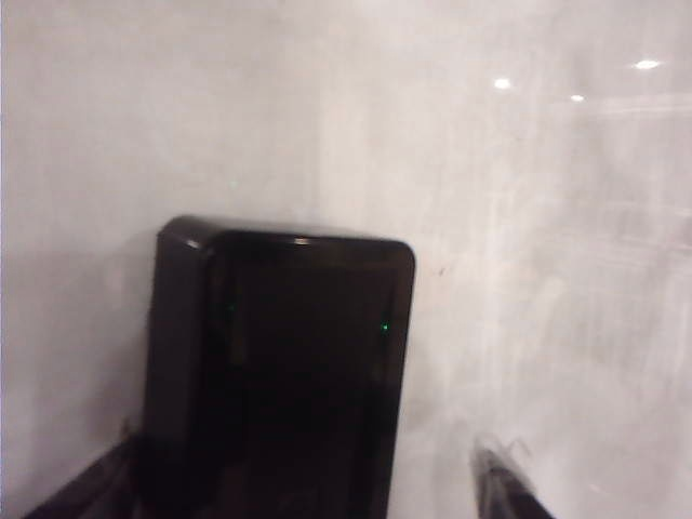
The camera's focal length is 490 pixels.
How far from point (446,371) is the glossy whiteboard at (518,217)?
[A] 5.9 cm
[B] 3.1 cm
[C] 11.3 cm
A
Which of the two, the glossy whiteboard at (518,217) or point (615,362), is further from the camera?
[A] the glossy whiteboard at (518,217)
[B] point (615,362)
B
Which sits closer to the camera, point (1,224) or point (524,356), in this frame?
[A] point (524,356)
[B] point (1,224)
B
